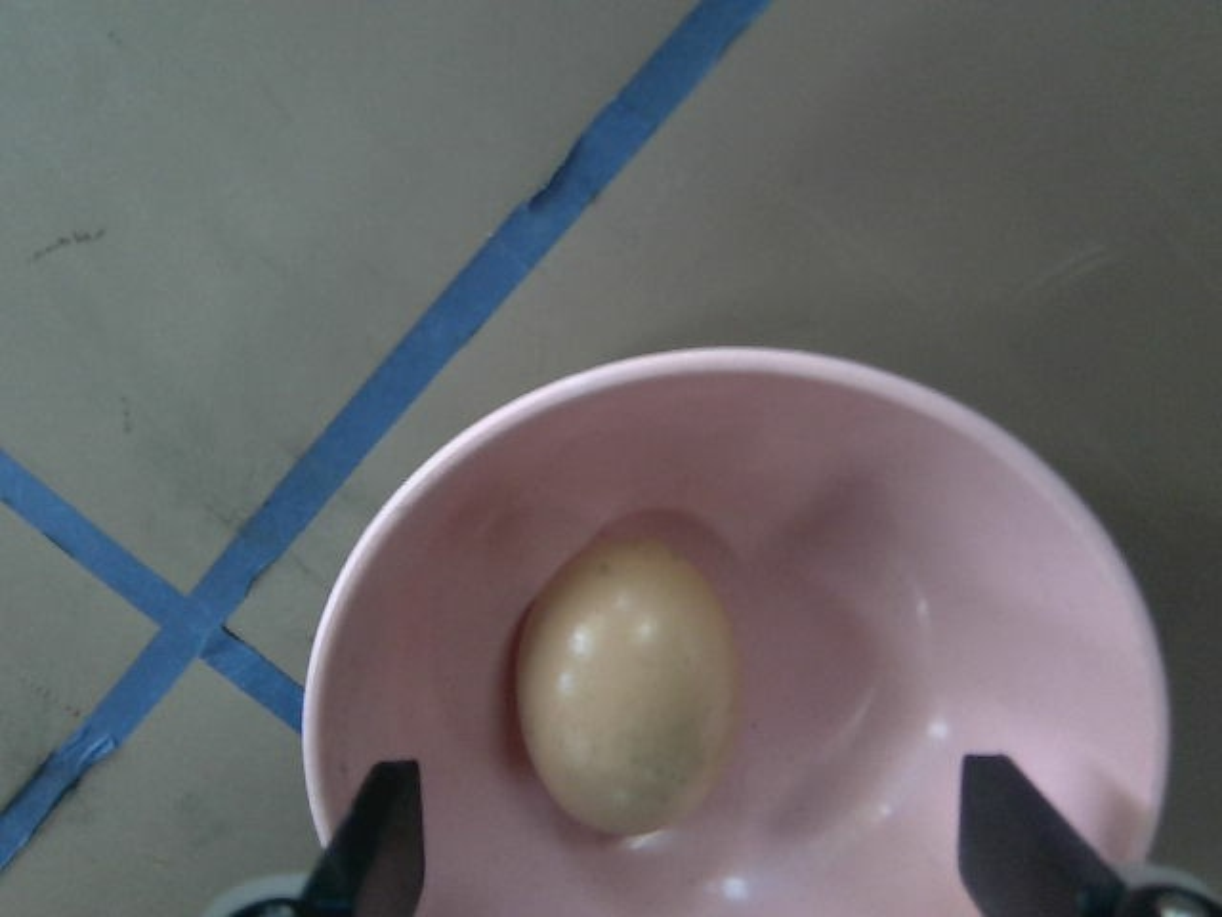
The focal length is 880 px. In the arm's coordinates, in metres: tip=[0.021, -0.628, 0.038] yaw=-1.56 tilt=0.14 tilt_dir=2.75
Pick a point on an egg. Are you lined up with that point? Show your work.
Egg: pixel (625, 650)
Spot straight below the gripper: (684, 766)
Gap right in the image ≈ -0.011 m
Gap up in the image ≈ 0.022 m
Image right, in the arm's axes = (cos(yaw), sin(yaw)) = (cos(-1.56), sin(-1.56)) = (0.011, -1.000)
Image up, in the arm's axes = (-sin(yaw), cos(yaw)) = (1.000, 0.011)
Move = gap right * image right + gap up * image up = -0.011 * (0.011, -1.000) + 0.022 * (1.000, 0.011) = (0.022, 0.011) m
Target = tip + move = (0.021, -0.628) + (0.022, 0.011) = (0.043, -0.617) m
Length of the move = sqrt(0.022^2 + 0.011^2) = 0.025 m
Lined up (within 0.02 m)? 0.025 >= 0.02, so no
